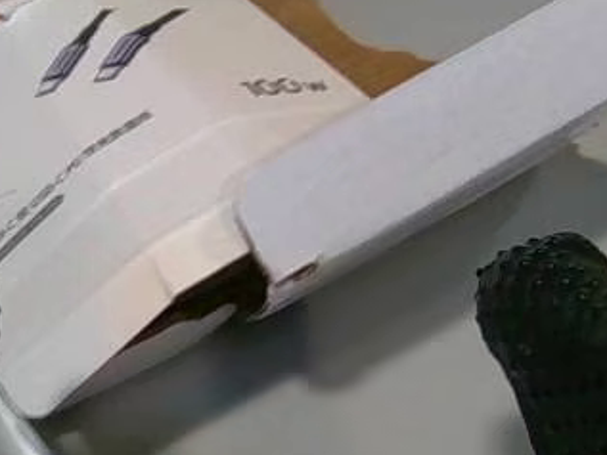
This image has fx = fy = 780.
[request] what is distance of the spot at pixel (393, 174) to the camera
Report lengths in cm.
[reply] 14.0 centimetres
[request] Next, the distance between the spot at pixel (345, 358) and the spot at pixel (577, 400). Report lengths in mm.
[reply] 83 millimetres
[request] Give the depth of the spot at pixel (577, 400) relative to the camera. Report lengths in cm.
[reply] 8.5 centimetres
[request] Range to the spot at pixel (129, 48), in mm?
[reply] 185 millimetres
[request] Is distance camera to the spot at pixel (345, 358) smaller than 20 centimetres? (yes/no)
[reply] Yes
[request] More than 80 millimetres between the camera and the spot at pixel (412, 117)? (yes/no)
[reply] Yes
